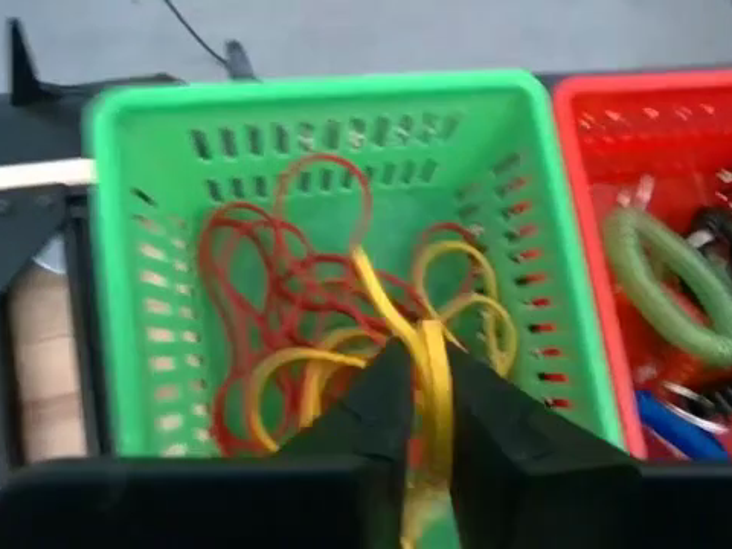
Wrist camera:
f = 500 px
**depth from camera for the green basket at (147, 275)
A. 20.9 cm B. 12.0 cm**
B

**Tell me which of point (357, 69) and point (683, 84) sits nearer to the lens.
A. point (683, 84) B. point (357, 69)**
A

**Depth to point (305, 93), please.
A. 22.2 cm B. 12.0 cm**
B

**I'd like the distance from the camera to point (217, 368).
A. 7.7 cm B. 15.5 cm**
B

